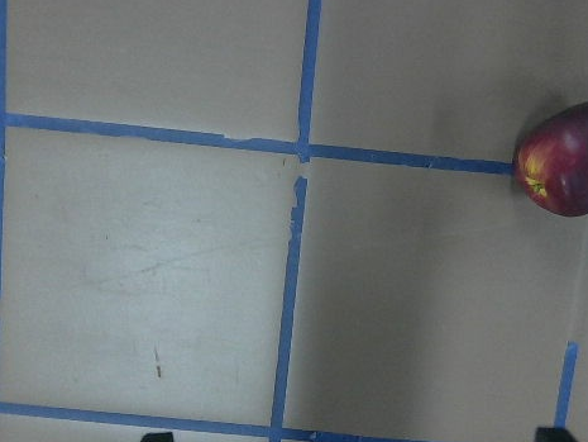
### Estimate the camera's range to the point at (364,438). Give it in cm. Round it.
50

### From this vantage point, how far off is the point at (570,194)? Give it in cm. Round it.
41

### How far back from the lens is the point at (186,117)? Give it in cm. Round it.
46

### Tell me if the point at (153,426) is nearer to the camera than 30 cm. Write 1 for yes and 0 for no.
0

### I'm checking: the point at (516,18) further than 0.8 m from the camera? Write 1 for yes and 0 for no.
0

